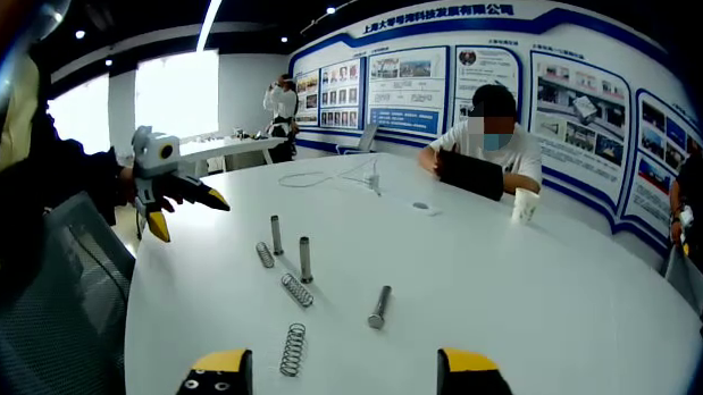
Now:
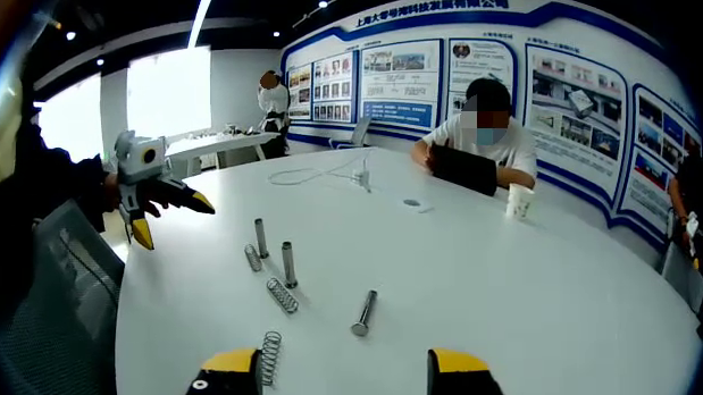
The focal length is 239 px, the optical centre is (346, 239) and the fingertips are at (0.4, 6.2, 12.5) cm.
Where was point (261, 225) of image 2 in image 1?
[277, 222]
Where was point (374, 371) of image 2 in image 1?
[388, 363]
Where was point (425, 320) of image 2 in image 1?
[435, 316]
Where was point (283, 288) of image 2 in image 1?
[298, 283]
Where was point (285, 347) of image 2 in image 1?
[307, 340]
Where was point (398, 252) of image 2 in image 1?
[408, 252]
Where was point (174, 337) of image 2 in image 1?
[185, 331]
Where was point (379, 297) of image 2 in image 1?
[392, 292]
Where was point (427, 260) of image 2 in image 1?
[437, 260]
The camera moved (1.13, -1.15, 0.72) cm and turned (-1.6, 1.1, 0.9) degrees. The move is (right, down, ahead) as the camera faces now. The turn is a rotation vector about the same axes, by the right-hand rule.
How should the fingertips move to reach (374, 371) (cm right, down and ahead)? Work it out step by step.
Match in image 1: (388, 363)
Lens distortion: too large to triangulate
Estimated depth ≈ 18.6 cm
Right of the camera ≈ 2.5 cm
Down from the camera ≈ 11.6 cm
Offset = (right, down, depth) − fingertips = (2.5, 11.6, 18.6) − (0.4, 6.2, 12.5) = (2.1, 5.4, 6.1) cm
Between the fingers? no
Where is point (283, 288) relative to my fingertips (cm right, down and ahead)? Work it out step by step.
Match in image 1: (298, 283)
Lens distortion: too large to triangulate
Estimated depth ≈ 27.2 cm
Right of the camera ≈ -7.4 cm
Down from the camera ≈ 5.9 cm
Offset = (right, down, depth) − fingertips = (-7.4, 5.9, 27.2) − (0.4, 6.2, 12.5) = (-7.8, -0.3, 14.7) cm
Between the fingers? no
